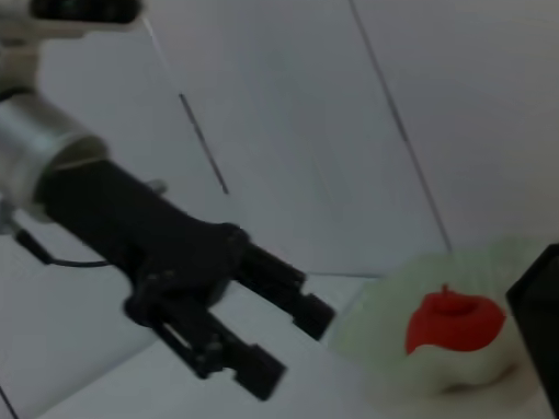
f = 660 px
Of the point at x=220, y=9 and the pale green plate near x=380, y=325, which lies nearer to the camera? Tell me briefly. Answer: the pale green plate near x=380, y=325
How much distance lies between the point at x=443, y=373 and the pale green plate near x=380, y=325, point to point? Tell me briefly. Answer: The distance is about 10.8 cm.
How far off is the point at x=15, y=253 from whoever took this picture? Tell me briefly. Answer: About 85.1 cm from the camera.
